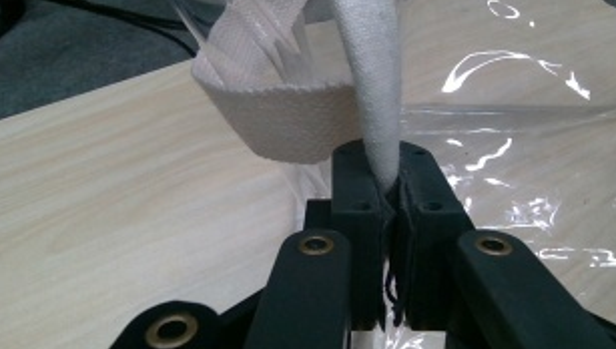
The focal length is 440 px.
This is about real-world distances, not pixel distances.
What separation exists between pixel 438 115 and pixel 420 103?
0.015m

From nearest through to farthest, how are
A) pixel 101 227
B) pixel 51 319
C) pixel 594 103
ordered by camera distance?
pixel 51 319 < pixel 101 227 < pixel 594 103

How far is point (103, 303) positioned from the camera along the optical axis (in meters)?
0.237

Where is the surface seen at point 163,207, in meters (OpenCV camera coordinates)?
(-0.085, 0.019, 0.265)

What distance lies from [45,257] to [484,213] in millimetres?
250

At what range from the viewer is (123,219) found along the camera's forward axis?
0.861ft

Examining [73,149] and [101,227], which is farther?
[73,149]

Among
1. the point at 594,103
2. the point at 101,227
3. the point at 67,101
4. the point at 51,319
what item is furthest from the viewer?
the point at 67,101

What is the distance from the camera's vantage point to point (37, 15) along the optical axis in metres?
1.382

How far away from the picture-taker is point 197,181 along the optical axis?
0.273 m

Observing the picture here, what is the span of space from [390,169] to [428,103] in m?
0.216

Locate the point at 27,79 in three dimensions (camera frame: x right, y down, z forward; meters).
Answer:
(-0.771, -0.264, 1.235)

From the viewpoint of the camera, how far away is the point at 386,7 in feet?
0.269

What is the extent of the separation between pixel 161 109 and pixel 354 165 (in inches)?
9.45

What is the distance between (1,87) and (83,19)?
1.026 feet

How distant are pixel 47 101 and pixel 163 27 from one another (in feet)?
1.255

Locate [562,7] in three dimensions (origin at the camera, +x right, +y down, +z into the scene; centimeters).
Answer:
(21.3, -14.0, 34.1)

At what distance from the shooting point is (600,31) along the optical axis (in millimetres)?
323

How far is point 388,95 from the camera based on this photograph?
8.8 cm

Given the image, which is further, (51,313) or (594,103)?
(594,103)

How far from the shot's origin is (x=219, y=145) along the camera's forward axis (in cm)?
28.7

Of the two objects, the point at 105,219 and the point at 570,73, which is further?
the point at 570,73

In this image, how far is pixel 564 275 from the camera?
227 millimetres
